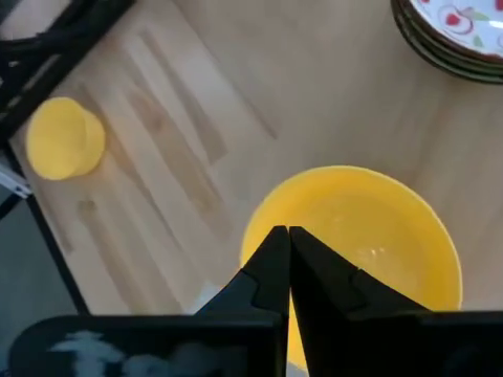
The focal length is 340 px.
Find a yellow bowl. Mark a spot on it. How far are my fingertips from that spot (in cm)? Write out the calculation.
Where the fingertips would meet: pixel (295, 246), depth: about 10.9 cm
Yellow bowl: pixel (65, 132), depth: about 48.7 cm
Ahead = object depth - fingertip depth = 48.7 - 10.9 = 37.8 cm
Right of the fingertips: about -29.4 cm
Down from the fingertips: about -9.9 cm
Distance = sqrt(ahead^2 + right^2 + down^2) = sqrt(37.8^2 + (-29.4)^2 + (-9.9)^2) = 48.9 cm
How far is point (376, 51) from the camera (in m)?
0.240
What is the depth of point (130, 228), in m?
0.484
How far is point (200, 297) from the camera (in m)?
0.440
